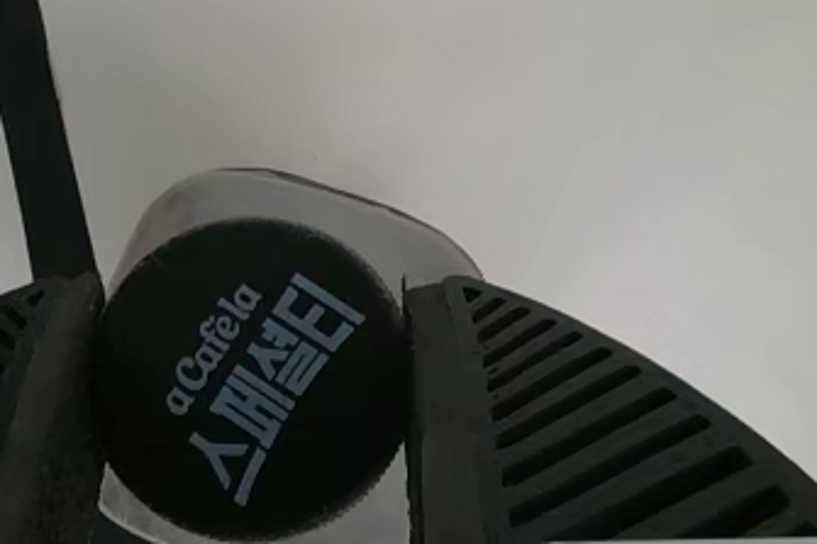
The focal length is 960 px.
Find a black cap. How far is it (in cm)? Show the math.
Pixel: (254, 350)
Edges: (251, 220), (251, 537)
Span in the image = 537 - 220 = 317 px
Real span ≈ 3.6 cm
Distance = focal length * real span / span in the image = 960 * 3.6 / 317 = 10.9 cm
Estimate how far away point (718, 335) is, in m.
0.295
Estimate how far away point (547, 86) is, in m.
0.308
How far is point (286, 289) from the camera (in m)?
0.110
